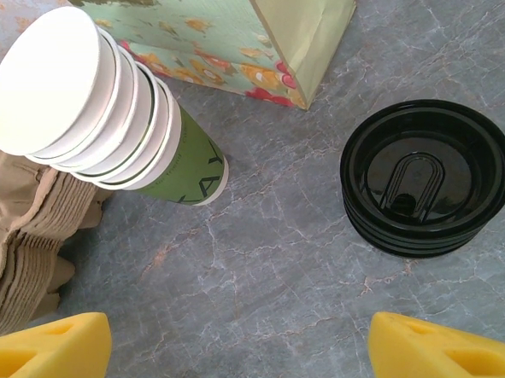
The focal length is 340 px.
1. Given the fingertips' 10 cm straight-line range, does the gift bag near (267,50) lie out of range? Answer yes or no.
yes
2. To end up at the black lid near (423,164), should the gift bag near (267,50) be nudged left or right?
right
3. Vertically in the image, from the black lid near (423,164) to the gift bag near (267,50): up or down?
up
4. Would going 9.6 cm forward leave the gripper's fingertips short of the black lid near (423,164)? Answer yes or no.
yes
